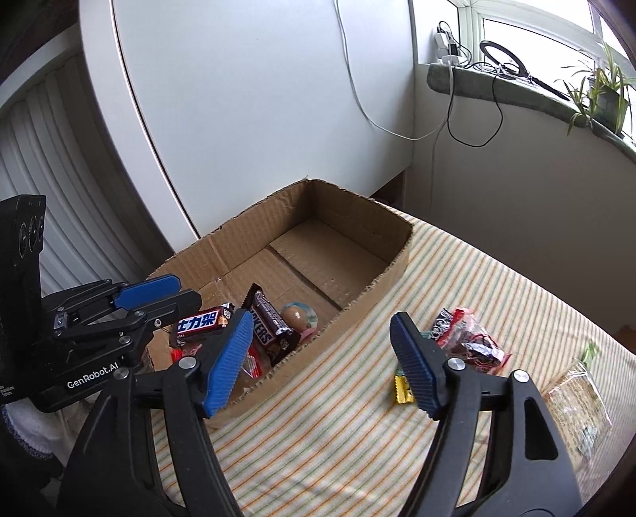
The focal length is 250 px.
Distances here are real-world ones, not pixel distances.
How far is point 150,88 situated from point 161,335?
0.264 m

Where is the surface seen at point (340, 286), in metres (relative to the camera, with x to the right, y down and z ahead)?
(0.021, 0.037, 0.254)

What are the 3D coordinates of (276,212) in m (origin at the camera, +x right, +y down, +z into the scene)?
(-0.055, -0.048, 0.304)

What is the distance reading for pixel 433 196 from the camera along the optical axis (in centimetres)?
67.0

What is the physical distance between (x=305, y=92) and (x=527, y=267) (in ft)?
2.352

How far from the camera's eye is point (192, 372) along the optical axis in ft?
0.218

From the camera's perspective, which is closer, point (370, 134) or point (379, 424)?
point (379, 424)

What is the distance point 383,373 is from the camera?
189mm

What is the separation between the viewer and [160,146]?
21.6cm

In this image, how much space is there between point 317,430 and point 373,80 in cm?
56.2

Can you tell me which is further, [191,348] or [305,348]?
[191,348]

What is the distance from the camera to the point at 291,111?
32.4 cm

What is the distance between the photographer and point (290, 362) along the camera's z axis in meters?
0.155

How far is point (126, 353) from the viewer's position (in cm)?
8.2

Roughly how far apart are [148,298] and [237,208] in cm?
20.5

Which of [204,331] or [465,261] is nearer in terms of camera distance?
[204,331]

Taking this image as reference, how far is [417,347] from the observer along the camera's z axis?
8.2cm

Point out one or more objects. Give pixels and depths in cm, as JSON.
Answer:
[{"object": "small yellow packet", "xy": [402, 390], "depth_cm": 16.8}, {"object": "open cardboard box", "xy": [358, 211], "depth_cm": 27.4}]
